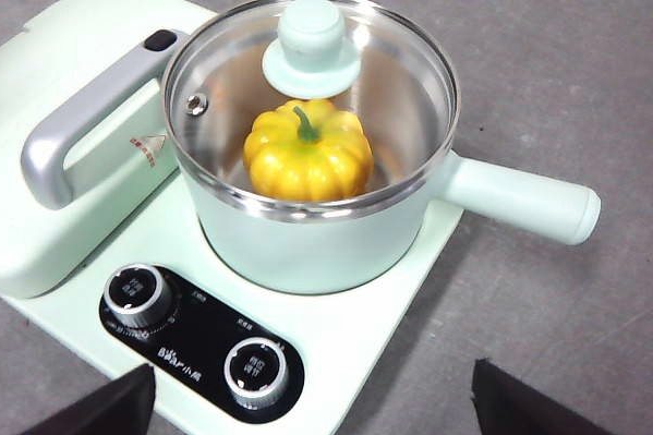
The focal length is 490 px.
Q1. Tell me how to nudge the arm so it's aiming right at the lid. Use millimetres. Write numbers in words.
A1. one millimetre to the left, then eighty millimetres up

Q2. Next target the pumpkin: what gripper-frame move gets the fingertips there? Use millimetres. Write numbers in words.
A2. three millimetres to the left, then twenty-seven millimetres up, then one hundred ninety millimetres forward

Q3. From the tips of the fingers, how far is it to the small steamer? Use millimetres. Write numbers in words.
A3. one hundred twenty-six millimetres

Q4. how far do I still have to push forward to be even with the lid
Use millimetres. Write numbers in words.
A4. one hundred thirty-nine millimetres

